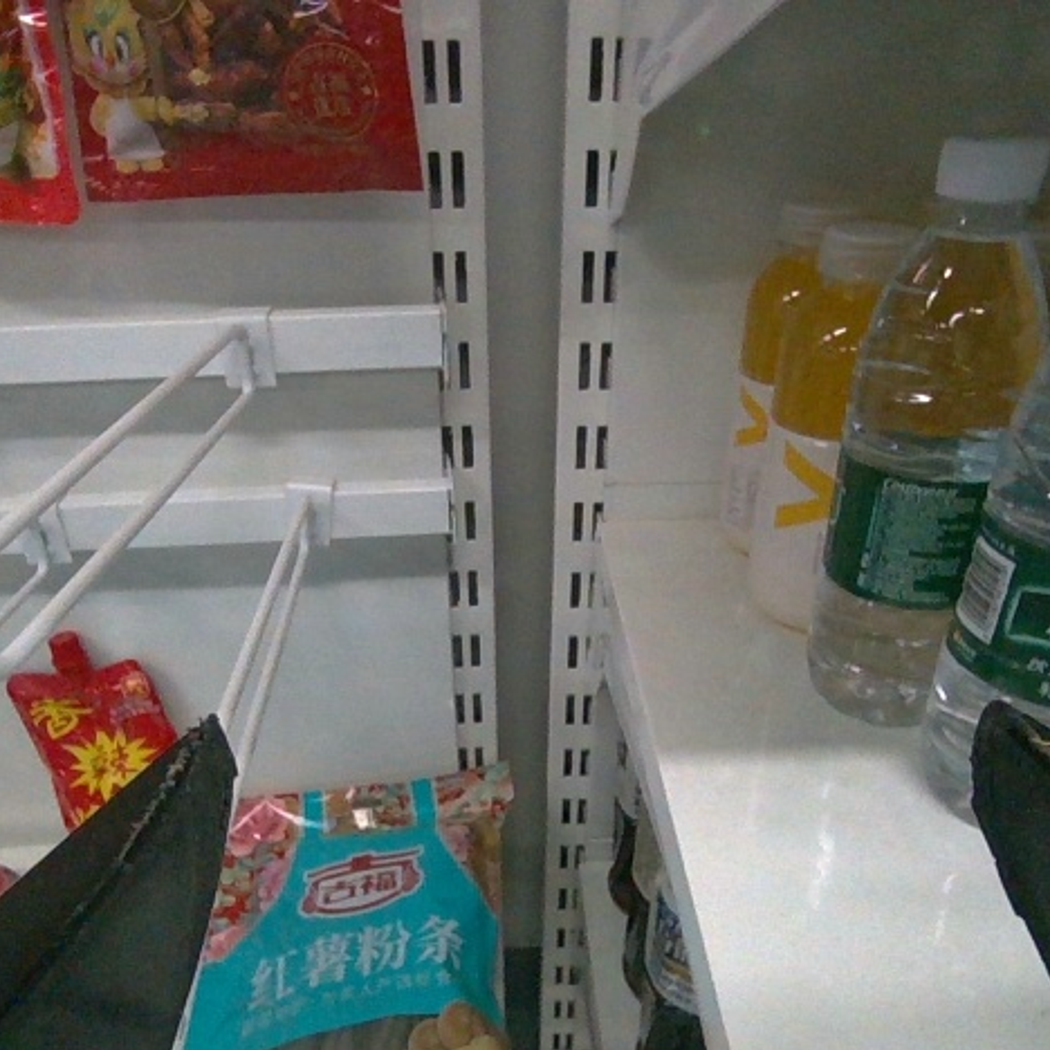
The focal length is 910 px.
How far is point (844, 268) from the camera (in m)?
0.367
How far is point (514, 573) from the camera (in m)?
0.583
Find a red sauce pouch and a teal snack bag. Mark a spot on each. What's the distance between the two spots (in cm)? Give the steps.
Red sauce pouch: pixel (95, 719), depth ≈ 57.7 cm
Teal snack bag: pixel (353, 943), depth ≈ 51.8 cm
Gap in the image plane ≈ 21.1 cm
Depth gap = 57.7 − 51.8 = 5.9 cm
Distance = √(gap in the image plane² + depth gap²) = √(21.1² + 5.9²) = 21.9 cm
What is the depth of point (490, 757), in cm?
64.2
